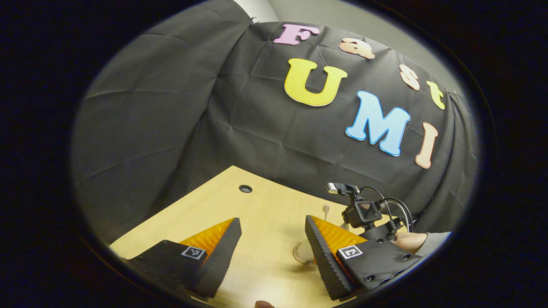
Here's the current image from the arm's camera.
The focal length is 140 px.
Q1. The coaster at (297, 258) is how far from the camera?
A1. Approx. 296 millimetres

Q2. Tell me how far into the scene the worktop at (239, 214) sits, measured from the camera.
A2. Approx. 431 millimetres

Q3. what is distance of pixel (379, 89) to the camera
A3. Approx. 591 millimetres

Q4. Let me know the depth of pixel (247, 259).
A4. Approx. 255 millimetres

Q5. Please determine how far apart the worktop at (239, 214) and the coaster at (297, 258) are.
A5. Approx. 257 millimetres

Q6. Determine the distance from pixel (187, 190) to pixel (184, 161).
A6. Approx. 298 millimetres

